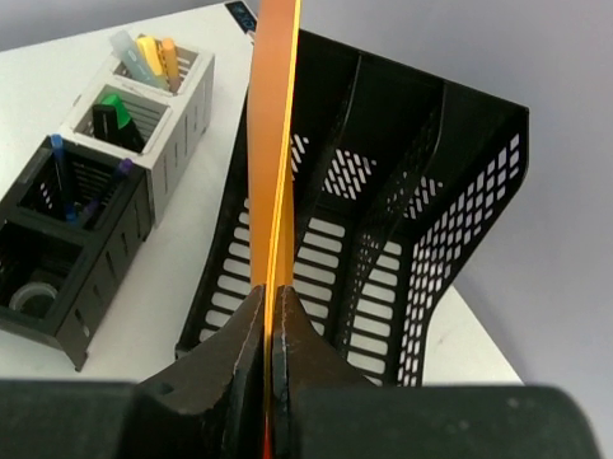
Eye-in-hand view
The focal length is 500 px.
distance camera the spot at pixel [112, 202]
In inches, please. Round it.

19

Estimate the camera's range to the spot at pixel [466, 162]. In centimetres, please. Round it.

54

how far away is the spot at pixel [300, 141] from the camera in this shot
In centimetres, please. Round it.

57

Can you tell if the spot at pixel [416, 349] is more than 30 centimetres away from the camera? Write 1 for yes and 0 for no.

1

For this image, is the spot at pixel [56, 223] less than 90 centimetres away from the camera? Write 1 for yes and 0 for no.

1

